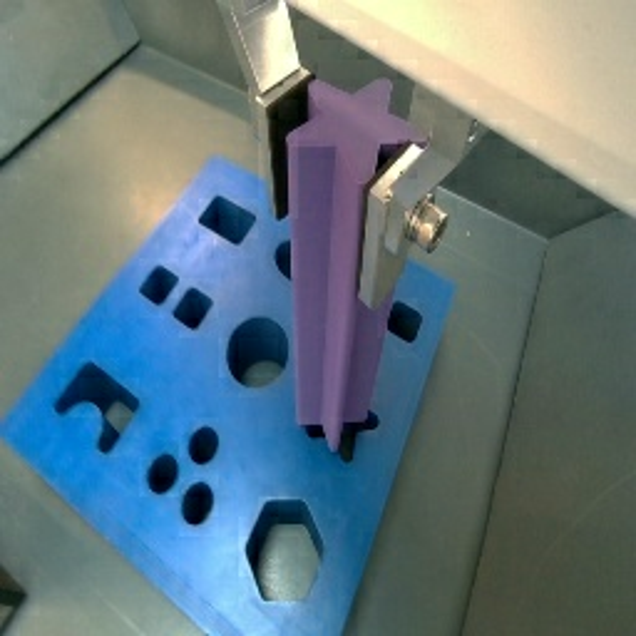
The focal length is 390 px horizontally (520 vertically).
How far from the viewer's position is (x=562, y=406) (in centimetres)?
26.2

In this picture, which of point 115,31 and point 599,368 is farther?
point 115,31

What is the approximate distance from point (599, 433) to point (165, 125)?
18.40 inches

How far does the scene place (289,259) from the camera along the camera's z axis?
1.077 ft

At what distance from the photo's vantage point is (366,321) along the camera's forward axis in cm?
15.8

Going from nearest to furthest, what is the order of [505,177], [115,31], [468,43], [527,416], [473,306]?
[468,43] < [527,416] < [473,306] < [505,177] < [115,31]

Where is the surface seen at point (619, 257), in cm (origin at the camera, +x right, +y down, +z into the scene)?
(23.3, -3.4, 28.9)

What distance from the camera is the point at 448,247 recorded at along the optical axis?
1.257 feet

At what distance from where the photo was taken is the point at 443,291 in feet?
0.969

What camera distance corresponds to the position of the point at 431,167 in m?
0.106

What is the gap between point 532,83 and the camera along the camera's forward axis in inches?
2.72

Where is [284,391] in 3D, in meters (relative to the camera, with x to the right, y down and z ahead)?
(-0.018, 0.037, 0.259)

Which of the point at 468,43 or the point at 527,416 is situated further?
the point at 527,416

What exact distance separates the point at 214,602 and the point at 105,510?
0.254 feet

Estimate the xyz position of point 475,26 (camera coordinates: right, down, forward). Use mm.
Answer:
(31, -42, 73)

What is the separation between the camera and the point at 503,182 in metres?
0.382

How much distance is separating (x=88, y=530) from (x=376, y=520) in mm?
199

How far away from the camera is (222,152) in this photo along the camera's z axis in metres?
0.436

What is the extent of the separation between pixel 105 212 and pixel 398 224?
1.238ft

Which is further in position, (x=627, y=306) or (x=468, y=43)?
(x=627, y=306)

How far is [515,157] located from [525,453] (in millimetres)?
211

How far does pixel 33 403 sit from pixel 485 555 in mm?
310

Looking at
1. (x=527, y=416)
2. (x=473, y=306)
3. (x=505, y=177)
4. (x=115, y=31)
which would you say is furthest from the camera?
(x=115, y=31)
